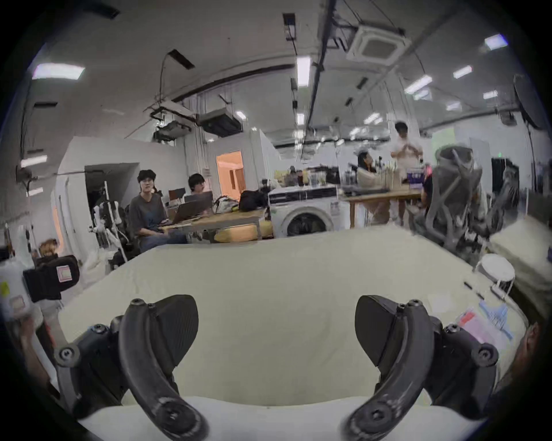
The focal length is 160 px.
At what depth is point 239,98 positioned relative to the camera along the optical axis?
5809 mm

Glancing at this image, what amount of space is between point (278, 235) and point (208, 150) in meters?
6.049

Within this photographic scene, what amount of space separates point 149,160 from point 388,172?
6.011 metres

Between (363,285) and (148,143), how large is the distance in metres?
6.252

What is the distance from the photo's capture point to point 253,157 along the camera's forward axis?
6.009 m

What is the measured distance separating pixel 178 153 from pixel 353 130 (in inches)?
332.71

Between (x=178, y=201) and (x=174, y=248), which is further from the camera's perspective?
(x=178, y=201)

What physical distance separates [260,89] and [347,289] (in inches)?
304.13

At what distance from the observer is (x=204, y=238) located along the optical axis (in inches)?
72.57

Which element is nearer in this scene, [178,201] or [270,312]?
[270,312]

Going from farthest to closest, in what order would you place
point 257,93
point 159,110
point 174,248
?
1. point 257,93
2. point 159,110
3. point 174,248

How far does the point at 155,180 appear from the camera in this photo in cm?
428.3

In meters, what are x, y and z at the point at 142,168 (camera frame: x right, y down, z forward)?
(-4.087, -1.602, 3.763)

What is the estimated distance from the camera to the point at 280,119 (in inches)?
285.60

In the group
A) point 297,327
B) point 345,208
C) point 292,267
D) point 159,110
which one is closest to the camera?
point 297,327

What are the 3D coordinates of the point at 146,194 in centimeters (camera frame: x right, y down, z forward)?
(-138.6, -28.3, 138.6)

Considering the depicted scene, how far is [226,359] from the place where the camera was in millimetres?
289

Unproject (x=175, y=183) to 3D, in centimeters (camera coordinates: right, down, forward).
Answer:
(-363.2, -134.1, 513.2)

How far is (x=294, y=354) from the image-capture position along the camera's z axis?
0.293m

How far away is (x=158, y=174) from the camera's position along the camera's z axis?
14.360ft

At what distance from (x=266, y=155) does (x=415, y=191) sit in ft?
19.928

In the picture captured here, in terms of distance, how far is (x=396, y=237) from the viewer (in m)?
0.778

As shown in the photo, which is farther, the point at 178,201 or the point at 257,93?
the point at 257,93
